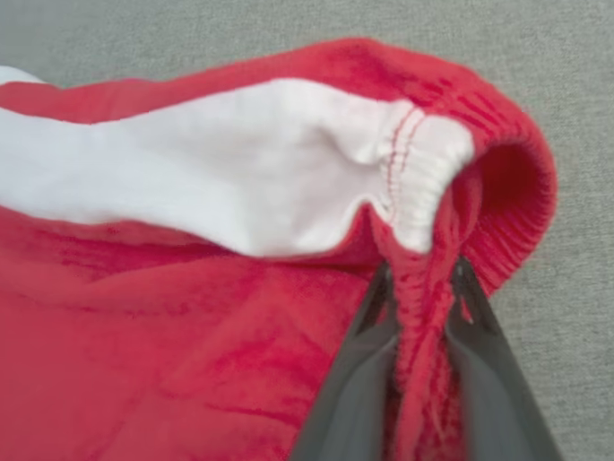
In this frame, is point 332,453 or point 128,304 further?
point 128,304

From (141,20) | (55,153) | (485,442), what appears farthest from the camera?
(141,20)

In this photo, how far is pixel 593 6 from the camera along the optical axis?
17.5cm

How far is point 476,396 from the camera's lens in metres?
0.06

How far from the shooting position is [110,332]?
159 millimetres

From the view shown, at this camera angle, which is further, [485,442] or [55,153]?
[55,153]

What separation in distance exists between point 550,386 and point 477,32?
152 mm

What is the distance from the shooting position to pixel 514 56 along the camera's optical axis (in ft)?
0.57

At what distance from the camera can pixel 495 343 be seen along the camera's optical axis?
7.1cm

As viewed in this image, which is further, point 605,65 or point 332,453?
point 605,65

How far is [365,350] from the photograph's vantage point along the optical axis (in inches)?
2.97

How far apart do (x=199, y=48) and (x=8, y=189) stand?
0.11 m

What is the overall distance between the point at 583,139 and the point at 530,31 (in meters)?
0.06

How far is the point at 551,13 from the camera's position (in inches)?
7.08

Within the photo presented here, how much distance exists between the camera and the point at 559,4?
7.12 inches

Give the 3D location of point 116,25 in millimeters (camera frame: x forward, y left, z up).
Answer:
(260, 100, 110)

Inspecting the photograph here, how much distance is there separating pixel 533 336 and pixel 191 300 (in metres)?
0.11

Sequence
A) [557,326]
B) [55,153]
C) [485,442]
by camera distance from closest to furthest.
[485,442] → [557,326] → [55,153]

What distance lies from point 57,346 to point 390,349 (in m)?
0.14

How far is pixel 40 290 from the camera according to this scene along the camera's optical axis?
0.17 metres

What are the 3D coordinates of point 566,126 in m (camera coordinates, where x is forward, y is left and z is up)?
(0.154, -0.100, 0.041)

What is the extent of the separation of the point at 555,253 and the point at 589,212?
21mm

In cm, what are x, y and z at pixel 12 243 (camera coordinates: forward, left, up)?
(17.9, 10.2, -0.5)
